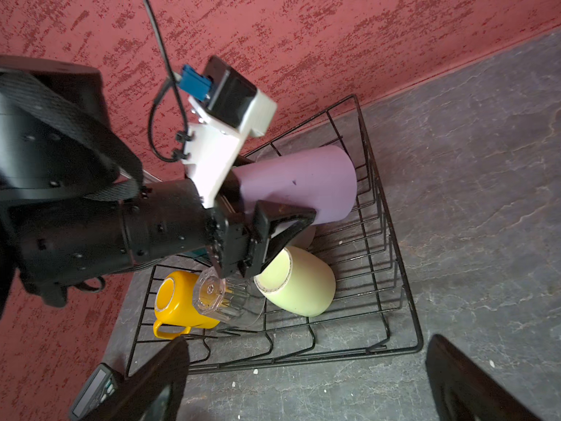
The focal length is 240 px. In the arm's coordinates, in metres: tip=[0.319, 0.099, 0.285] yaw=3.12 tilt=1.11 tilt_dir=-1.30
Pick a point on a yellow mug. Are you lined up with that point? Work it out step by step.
Yellow mug: at (178, 301)
Where the gripper would land, going straight down: (421, 371)
Offset right in the image ≈ -0.315 m
Offset up in the image ≈ 0.087 m
Image right, in the arm's axes = (cos(yaw), sin(yaw)) = (cos(3.12), sin(3.12)) = (-1.000, 0.022)
Image up, in the arm's axes = (-sin(yaw), cos(yaw)) = (-0.022, -1.000)
Move = offset right × image right + offset up × image up = -0.315 × (-1.000, 0.022) + 0.087 × (-0.022, -1.000) = (0.313, -0.094) m
Target = tip + move = (0.319, 0.099) + (0.313, -0.094) = (0.632, 0.005) m
Distance to move = √(0.313² + (-0.094)²) = 0.327 m
Lined up (within 0.02 m)? 0.327 ≥ 0.02, so no
